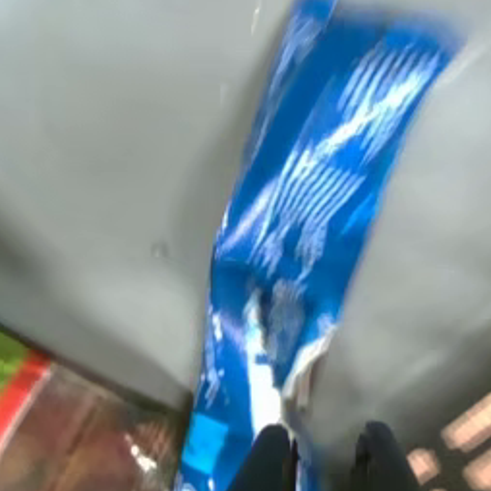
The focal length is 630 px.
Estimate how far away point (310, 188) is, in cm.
20.7
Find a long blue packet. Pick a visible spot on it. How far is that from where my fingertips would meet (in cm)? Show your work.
Where the fingertips would meet: at (310, 458), depth ≈ 9.5 cm
Long blue packet: at (362, 58), depth ≈ 20.2 cm
Ahead = object depth - fingertip depth = 20.2 - 9.5 = 10.7 cm
Right of the fingertips ≈ 1.6 cm
Down from the fingertips ≈ -9.1 cm
Total distance = sqrt(ahead^2 + right^2 + down^2) = sqrt(10.7^2 + 1.6^2 + (-9.1)^2) = 14.1 cm
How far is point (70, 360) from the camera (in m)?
0.235
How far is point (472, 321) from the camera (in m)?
0.238
